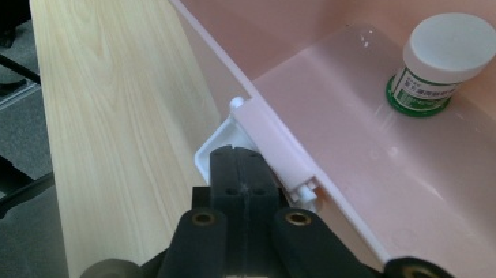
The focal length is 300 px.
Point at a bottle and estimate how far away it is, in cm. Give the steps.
Location: (450, 48)
Edges: (410, 35), (459, 83)
Span in the image = sqrt((459 - 410)^2 + (83 - 35)^2) = 69 px
Physical span: about 3.7 cm
Distance from the camera = focal length * physical span / span in the image = 300 * 3.7 / 69 = 16.1 cm
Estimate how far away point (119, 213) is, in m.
0.23
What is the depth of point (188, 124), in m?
0.25
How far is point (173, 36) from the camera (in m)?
0.29
